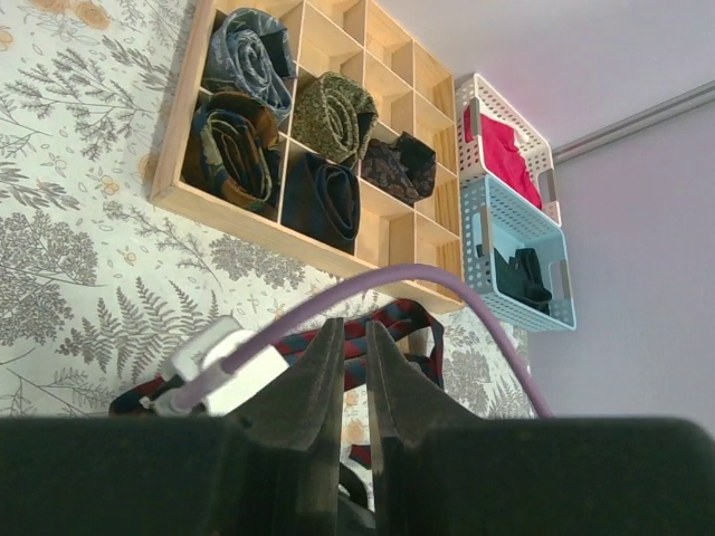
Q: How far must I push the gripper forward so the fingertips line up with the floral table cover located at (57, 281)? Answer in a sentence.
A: The along-axis distance from the fingertips to the floral table cover works out to 15.5 centimetres.
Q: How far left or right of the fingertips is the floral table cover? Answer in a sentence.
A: Centering the tool tip on the floral table cover calls for a sideways translation of 24.1 centimetres to the left.
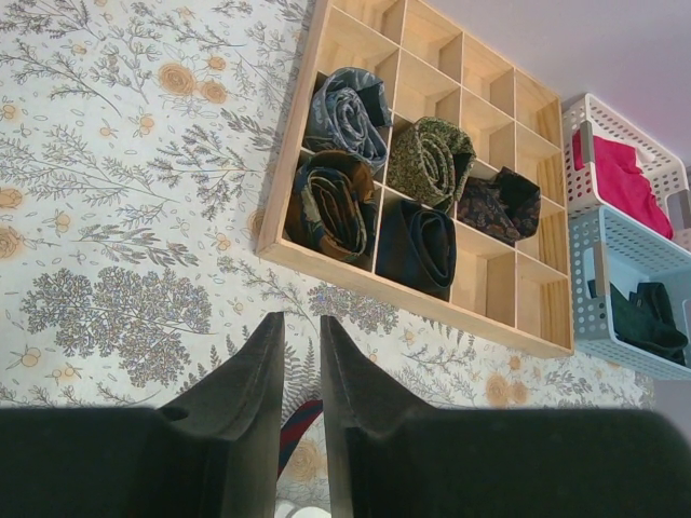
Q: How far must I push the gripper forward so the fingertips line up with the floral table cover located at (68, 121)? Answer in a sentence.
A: The along-axis distance from the fingertips to the floral table cover works out to 29.2 centimetres.
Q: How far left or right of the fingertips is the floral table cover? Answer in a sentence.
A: Centering the tool tip on the floral table cover calls for a sideways translation of 22.2 centimetres to the left.
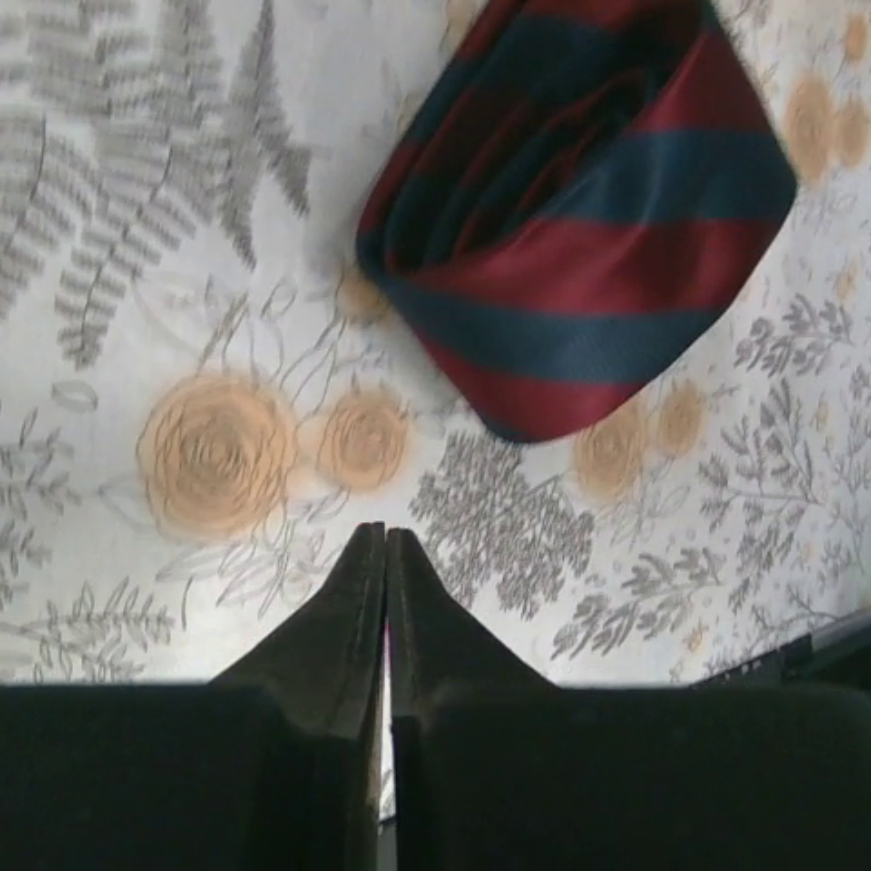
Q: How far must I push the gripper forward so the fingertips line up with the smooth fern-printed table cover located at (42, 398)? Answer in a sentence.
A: The along-axis distance from the fingertips to the smooth fern-printed table cover works out to 2.6 centimetres.
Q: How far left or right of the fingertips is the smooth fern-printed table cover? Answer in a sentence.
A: Centering the tool tip on the smooth fern-printed table cover calls for a sideways translation of 7.0 centimetres to the left.
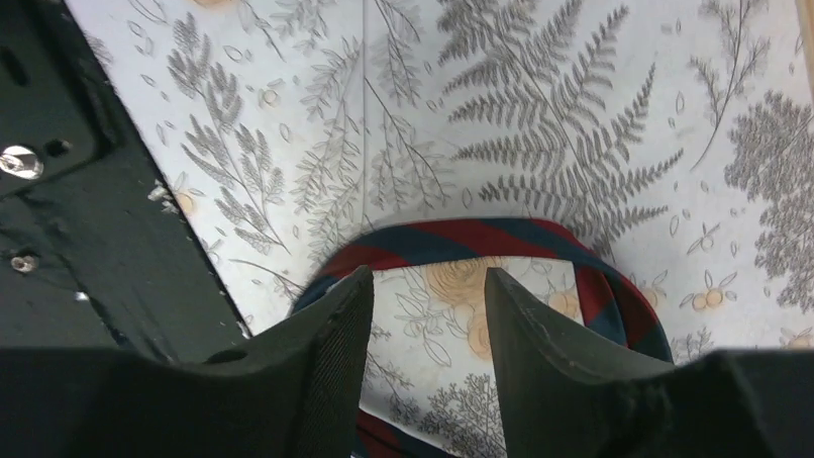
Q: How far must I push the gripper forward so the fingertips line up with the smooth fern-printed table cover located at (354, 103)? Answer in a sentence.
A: The along-axis distance from the fingertips to the smooth fern-printed table cover works out to 8.6 centimetres.
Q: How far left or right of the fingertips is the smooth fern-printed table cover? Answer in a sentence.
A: Centering the tool tip on the smooth fern-printed table cover calls for a sideways translation of 3.4 centimetres to the left.
